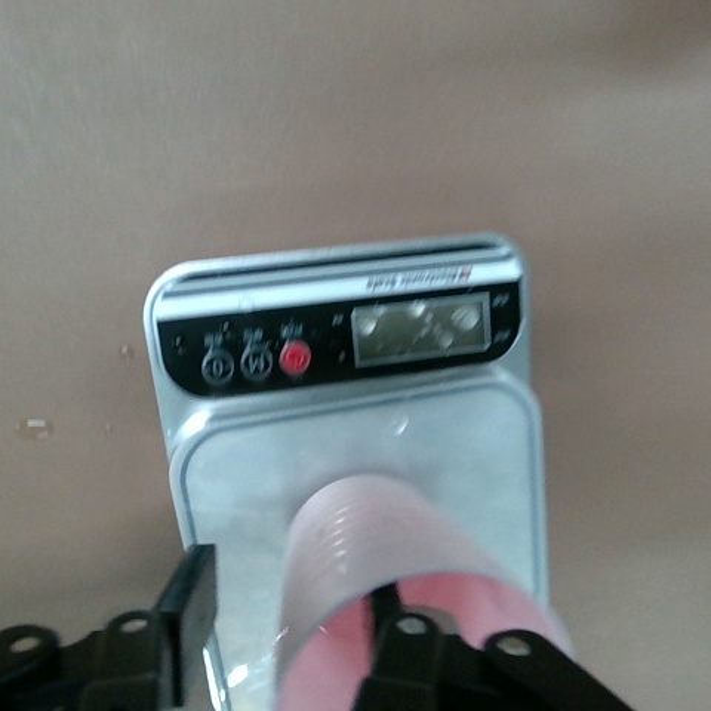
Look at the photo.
How far ahead along the tool axis is the small kitchen scale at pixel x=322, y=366 from the TCP?
The small kitchen scale: 0.056 metres.
What lateral and vertical jog brings the TCP onto the line toward the small kitchen scale?
Approximately 0.009 metres to the right and 0.056 metres up.
